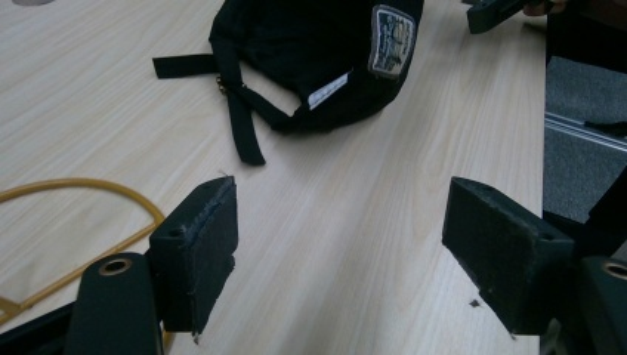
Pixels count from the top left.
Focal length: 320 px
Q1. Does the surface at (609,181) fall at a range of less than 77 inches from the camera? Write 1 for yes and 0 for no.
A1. 1

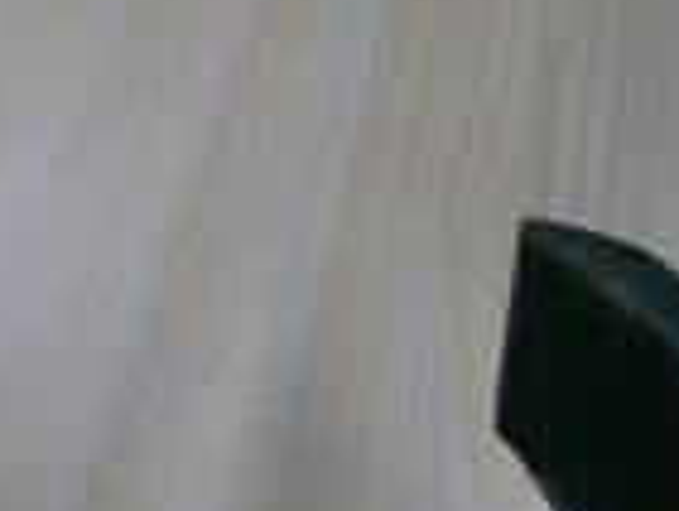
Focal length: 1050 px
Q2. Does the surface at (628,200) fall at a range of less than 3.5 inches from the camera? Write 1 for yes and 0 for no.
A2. 0

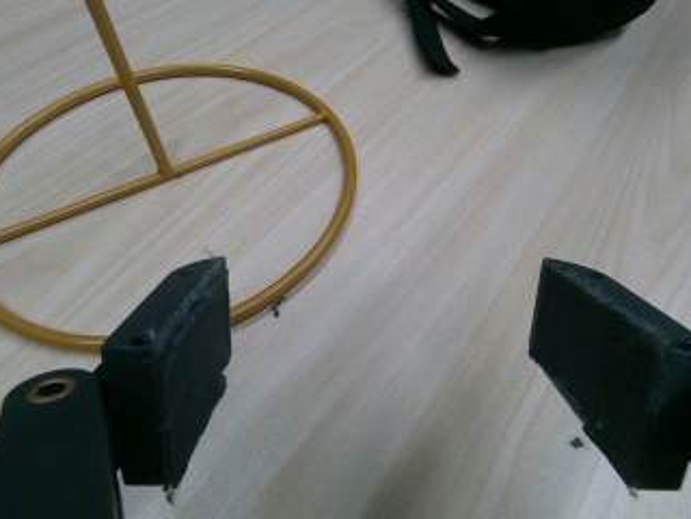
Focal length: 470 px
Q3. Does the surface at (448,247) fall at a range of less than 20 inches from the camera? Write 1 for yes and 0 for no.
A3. 1

